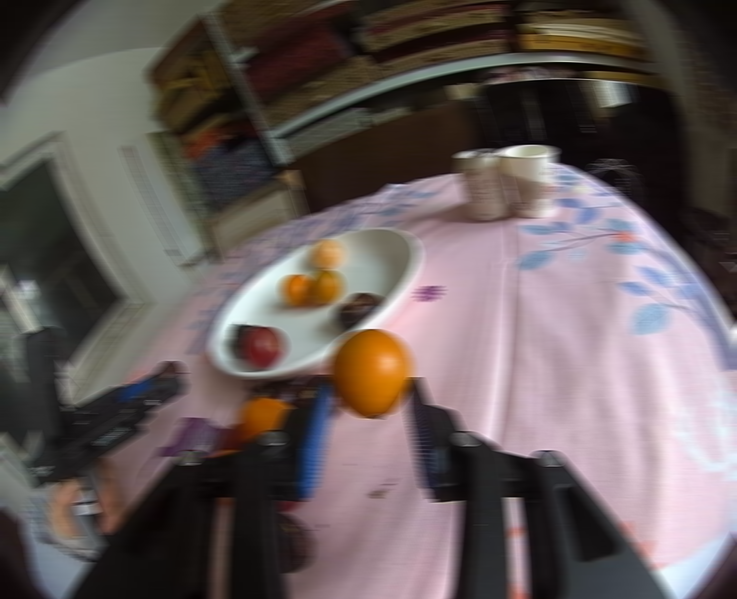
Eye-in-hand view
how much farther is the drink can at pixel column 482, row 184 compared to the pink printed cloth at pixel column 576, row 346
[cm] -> 14.9 cm
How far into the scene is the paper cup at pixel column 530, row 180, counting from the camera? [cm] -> 26.8 cm
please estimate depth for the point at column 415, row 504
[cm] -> 13.4 cm
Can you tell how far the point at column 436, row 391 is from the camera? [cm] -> 19.1 cm
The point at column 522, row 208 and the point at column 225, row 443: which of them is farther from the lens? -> The point at column 522, row 208
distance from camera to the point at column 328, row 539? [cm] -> 13.2 cm
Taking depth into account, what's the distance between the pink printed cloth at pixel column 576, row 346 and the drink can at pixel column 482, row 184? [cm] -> 23.7 cm
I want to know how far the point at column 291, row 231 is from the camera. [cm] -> 60.3 cm
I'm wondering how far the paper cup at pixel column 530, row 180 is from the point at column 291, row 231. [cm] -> 49.6 cm
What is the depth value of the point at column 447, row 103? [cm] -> 83.3 cm
